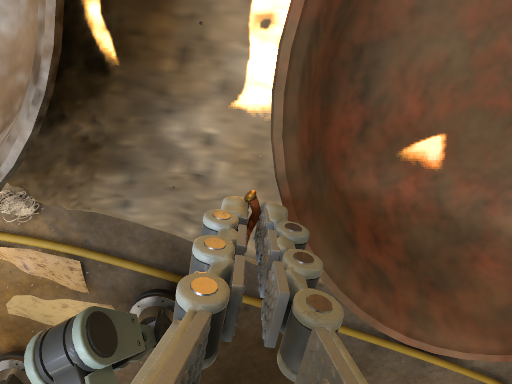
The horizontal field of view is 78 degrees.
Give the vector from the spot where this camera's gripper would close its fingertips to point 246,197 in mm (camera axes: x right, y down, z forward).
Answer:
(-3, -18, 4)

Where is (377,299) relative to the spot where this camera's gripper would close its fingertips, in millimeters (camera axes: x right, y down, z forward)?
(87, 55, 74)

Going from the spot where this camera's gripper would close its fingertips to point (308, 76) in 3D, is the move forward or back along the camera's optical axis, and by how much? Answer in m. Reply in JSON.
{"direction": "forward", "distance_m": 0.033}

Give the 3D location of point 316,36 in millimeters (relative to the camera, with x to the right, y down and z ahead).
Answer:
(33, -84, 172)

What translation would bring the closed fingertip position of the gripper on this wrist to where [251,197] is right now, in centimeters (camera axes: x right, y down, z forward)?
(0.0, -1.8, 0.3)

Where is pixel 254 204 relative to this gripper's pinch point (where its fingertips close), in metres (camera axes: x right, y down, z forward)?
(0.001, -0.014, 0.007)

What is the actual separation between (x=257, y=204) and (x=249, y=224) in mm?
12

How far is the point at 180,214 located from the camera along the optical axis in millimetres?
290

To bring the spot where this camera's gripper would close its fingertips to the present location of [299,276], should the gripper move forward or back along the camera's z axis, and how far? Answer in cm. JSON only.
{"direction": "back", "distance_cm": 4.2}

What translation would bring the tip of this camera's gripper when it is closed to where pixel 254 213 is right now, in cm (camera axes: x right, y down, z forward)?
(0.1, -1.0, 1.0)

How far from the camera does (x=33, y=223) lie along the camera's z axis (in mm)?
459

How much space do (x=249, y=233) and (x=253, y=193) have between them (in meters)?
0.024

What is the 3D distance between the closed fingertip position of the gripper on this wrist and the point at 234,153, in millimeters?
131

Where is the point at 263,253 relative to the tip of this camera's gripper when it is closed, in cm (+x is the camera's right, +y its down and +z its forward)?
(0.5, 0.5, -1.5)

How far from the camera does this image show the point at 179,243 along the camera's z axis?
476mm

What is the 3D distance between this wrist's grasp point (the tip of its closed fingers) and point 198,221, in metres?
0.153

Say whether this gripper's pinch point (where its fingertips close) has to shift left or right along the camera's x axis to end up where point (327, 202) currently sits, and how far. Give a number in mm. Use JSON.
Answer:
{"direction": "right", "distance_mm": 53}

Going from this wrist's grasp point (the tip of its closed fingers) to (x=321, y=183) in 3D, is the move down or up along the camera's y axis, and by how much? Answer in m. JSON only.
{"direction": "up", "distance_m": 0.026}

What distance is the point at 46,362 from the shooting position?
29.5cm
